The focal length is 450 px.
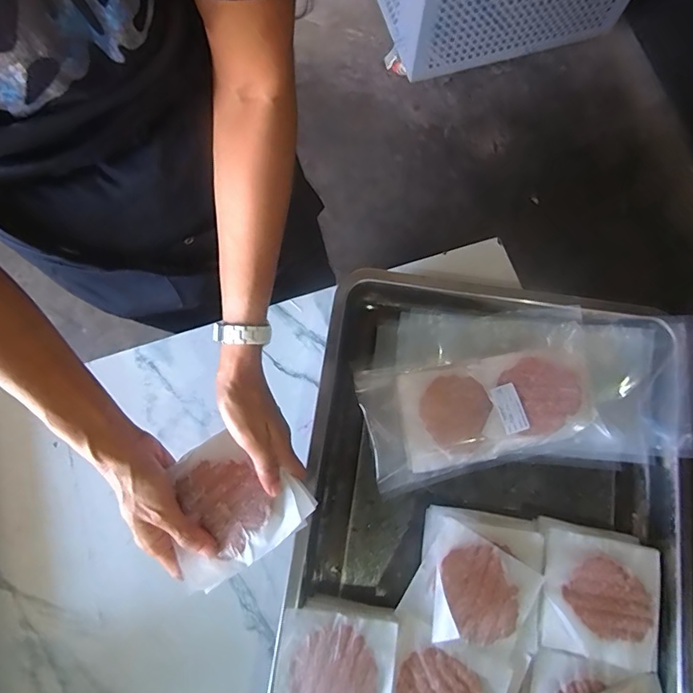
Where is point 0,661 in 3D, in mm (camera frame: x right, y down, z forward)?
(-360, 328, 469)

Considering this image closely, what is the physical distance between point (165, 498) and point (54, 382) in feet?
0.408

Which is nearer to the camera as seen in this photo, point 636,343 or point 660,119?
point 636,343

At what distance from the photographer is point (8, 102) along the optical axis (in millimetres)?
205

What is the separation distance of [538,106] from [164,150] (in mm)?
1380

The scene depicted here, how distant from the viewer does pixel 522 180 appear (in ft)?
4.358

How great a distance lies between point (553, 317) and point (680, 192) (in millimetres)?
1132

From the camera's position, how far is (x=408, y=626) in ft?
1.437

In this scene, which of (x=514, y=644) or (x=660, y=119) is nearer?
(x=514, y=644)

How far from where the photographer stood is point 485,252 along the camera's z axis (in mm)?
570

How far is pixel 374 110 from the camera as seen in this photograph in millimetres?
1392

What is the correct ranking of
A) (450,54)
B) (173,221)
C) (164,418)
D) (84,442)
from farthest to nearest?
(450,54)
(164,418)
(173,221)
(84,442)

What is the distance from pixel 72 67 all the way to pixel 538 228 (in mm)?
1342

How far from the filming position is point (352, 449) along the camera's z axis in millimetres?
518

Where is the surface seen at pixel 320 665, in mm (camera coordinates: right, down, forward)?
(-24, 298, 421)

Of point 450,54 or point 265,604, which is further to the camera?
point 450,54

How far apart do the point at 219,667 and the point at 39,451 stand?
307 millimetres

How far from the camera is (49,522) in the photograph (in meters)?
0.502

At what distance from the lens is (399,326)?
1.736 feet

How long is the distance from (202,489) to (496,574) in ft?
0.966

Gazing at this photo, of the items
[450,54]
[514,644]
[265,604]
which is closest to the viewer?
[514,644]

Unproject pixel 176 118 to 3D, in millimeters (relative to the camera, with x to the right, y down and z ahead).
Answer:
(-125, -168, 332)

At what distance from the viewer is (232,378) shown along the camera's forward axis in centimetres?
36.2
